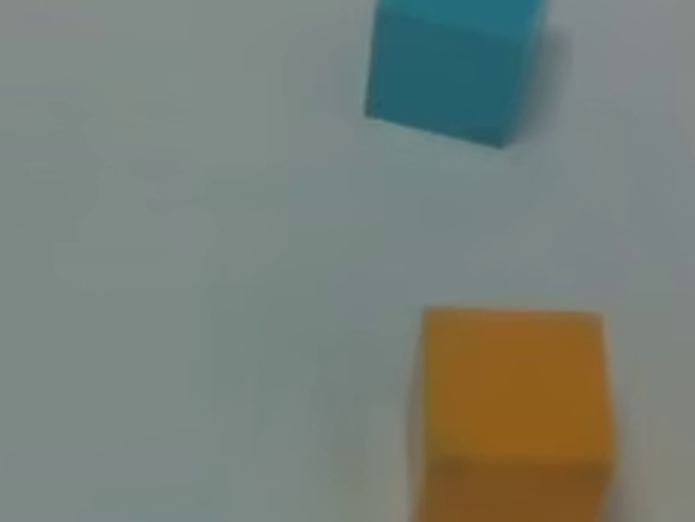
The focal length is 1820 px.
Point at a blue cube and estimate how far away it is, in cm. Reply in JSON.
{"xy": [462, 4], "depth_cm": 47.1}
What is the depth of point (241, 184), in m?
0.491
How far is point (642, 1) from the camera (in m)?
0.537
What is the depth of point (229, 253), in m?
0.475
